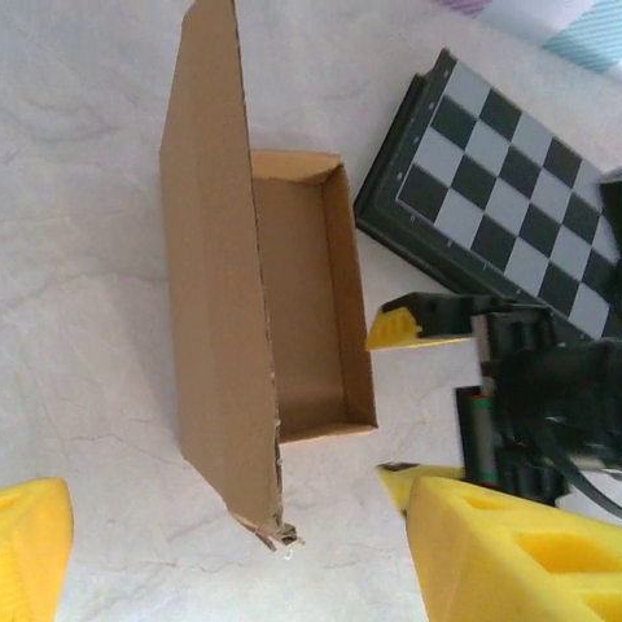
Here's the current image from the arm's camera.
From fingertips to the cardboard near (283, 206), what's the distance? About 356 mm from the cardboard near (283, 206).
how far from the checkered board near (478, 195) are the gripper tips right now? About 430 mm straight-line.
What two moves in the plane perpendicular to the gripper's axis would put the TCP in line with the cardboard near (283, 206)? Shift 39 mm to the right and 34 mm down.
